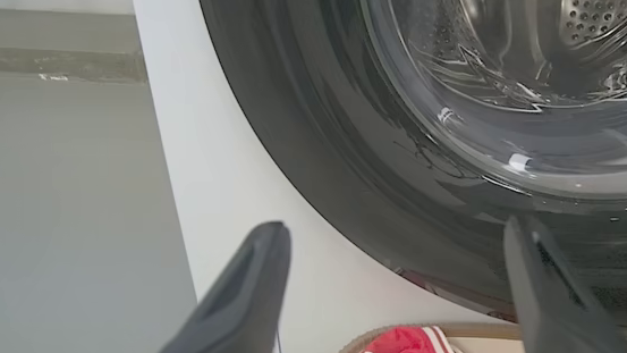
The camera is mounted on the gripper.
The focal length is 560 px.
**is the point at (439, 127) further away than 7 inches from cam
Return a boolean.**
True

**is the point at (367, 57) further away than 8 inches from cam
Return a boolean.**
True

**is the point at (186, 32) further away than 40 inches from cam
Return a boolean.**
False

